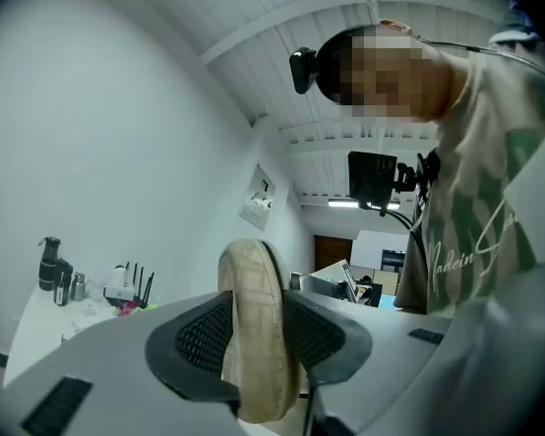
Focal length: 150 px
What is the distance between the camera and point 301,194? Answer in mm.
Estimated at 3478 mm.

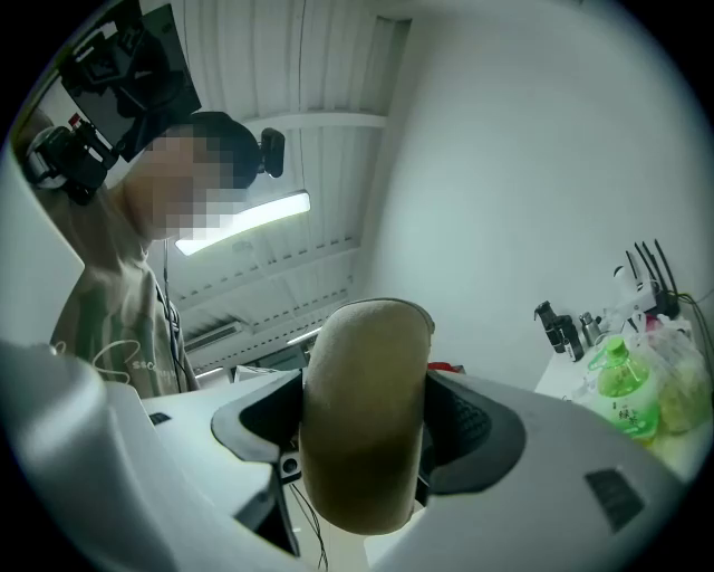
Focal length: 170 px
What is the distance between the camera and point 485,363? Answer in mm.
Estimated at 1149 mm.

